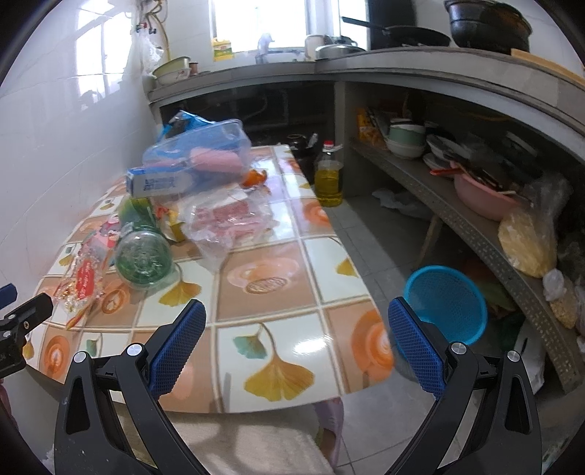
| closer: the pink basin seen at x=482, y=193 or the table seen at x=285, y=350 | The table. |
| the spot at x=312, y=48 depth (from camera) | 117.5 centimetres. |
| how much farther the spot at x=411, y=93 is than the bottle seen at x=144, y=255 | 69.3 centimetres. |
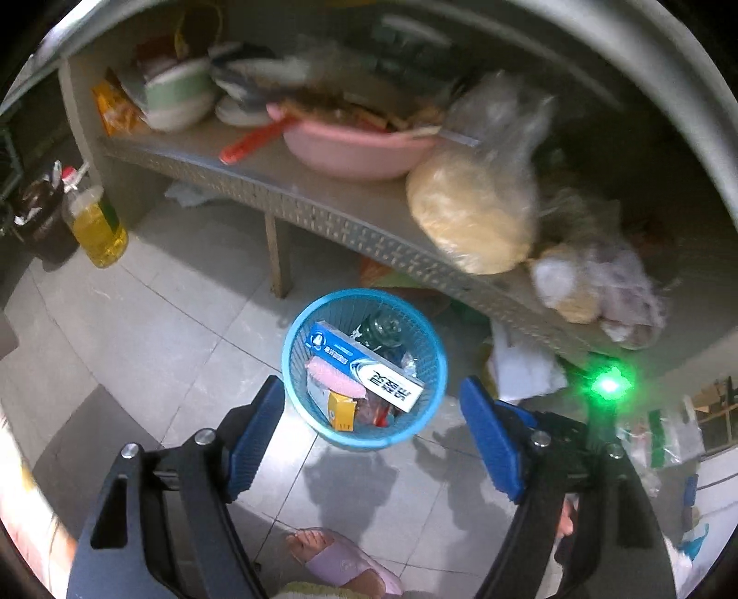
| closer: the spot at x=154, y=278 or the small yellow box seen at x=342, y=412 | The small yellow box seen at x=342, y=412. |
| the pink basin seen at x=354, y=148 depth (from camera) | 29.5 centimetres. |
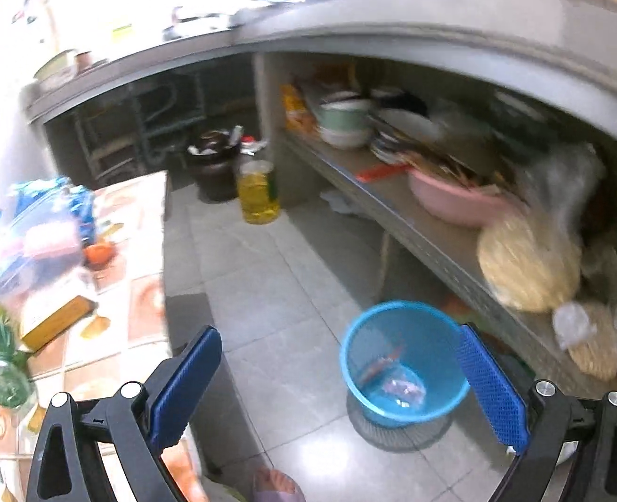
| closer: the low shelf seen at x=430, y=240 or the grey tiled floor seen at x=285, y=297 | The low shelf. |
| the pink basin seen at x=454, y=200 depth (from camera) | 46.0 centimetres. |
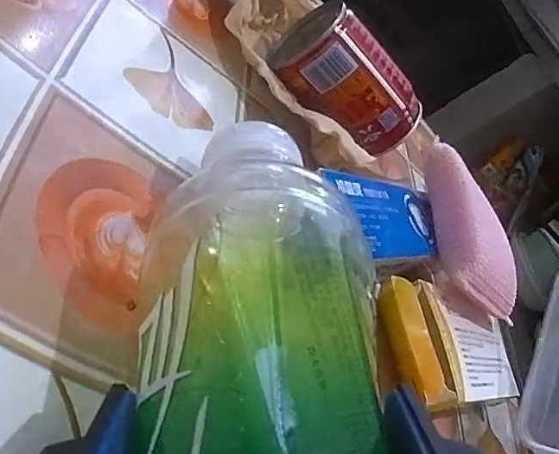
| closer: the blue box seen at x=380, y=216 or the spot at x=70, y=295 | The spot at x=70, y=295. |
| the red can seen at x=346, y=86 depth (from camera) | 31.0 centimetres. |
